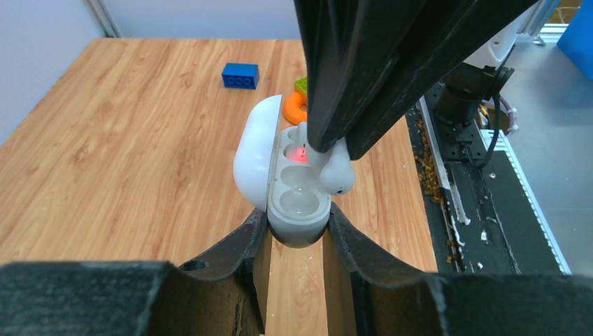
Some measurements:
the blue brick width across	4.6 cm.
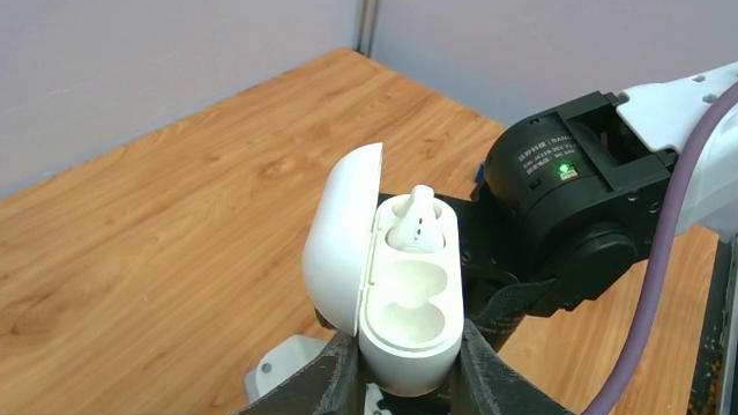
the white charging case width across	5.0 cm.
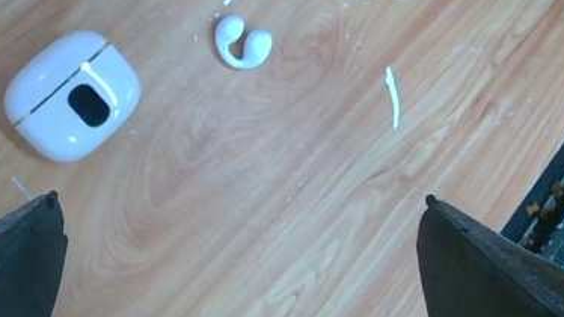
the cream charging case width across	5.2 cm.
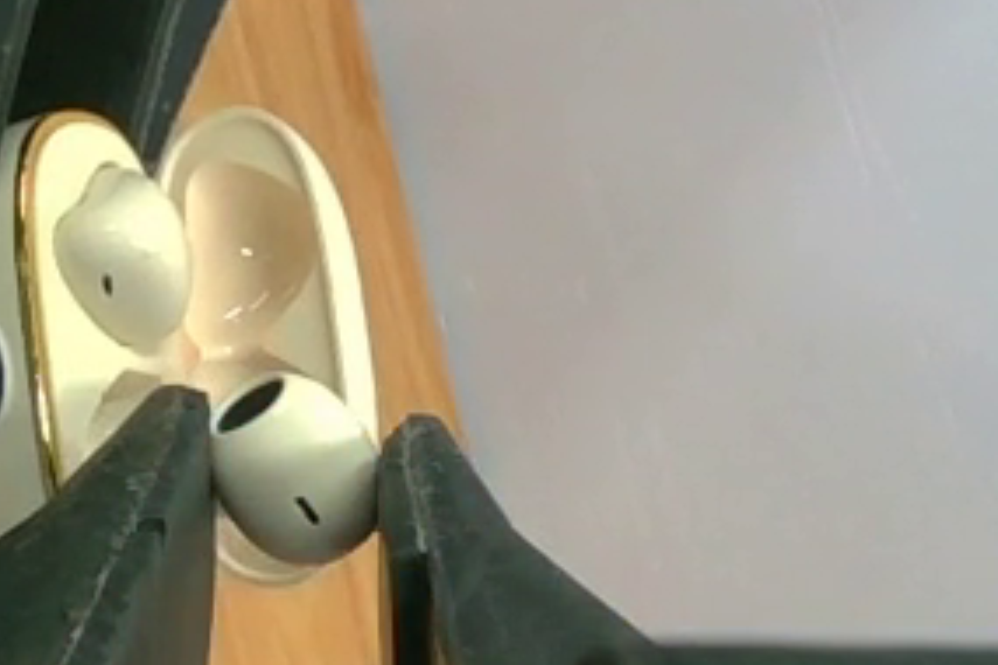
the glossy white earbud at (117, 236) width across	1.6 cm.
